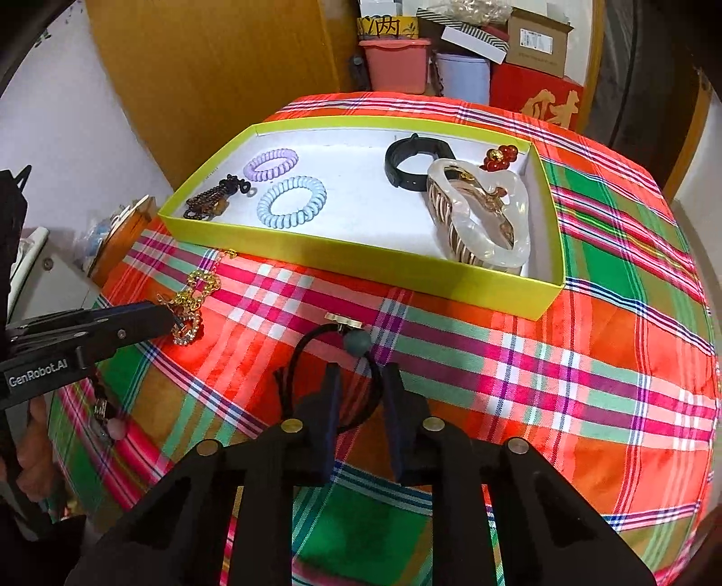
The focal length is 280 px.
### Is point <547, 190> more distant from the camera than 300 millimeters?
nope

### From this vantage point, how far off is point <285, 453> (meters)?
around 0.068 meters

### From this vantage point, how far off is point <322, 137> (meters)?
around 0.234 meters

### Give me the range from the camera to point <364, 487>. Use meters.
around 0.101 meters

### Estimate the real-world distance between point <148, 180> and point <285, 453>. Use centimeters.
around 124.3 centimeters

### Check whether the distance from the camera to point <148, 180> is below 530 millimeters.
nope

